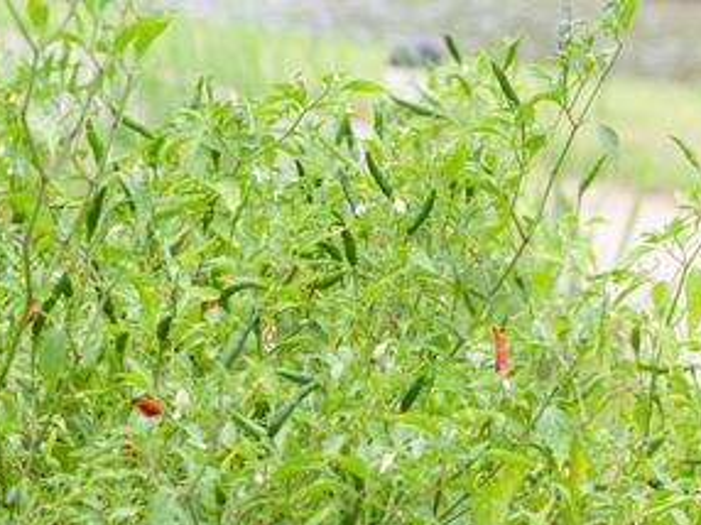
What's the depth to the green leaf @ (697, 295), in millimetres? Around 1471 millimetres.
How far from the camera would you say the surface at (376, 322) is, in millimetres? That's 1486 millimetres.
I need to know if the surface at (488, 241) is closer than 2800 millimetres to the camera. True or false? true
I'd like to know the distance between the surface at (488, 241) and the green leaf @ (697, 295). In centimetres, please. My estimate is 16.0 centimetres.
